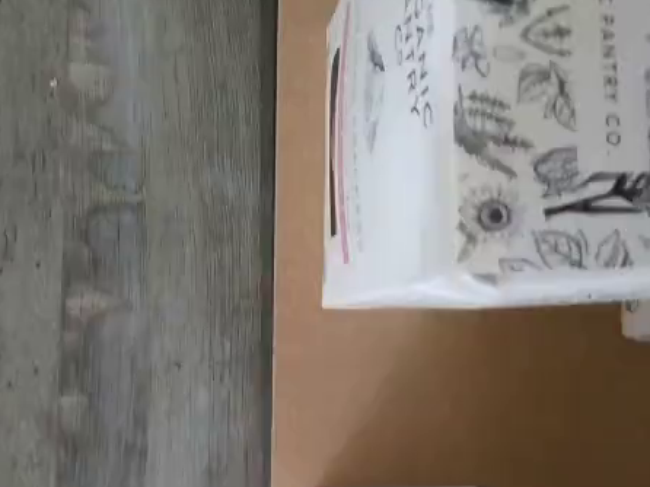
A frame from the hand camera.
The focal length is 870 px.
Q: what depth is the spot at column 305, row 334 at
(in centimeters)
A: about 35.5cm
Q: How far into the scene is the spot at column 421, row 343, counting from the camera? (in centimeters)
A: about 35.9cm
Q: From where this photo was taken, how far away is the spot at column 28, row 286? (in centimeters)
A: about 40.4cm
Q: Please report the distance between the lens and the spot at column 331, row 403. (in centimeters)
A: about 35.2cm
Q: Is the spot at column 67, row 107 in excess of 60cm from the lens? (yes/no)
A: no
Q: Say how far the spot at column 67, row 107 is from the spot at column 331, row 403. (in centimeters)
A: about 19.2cm
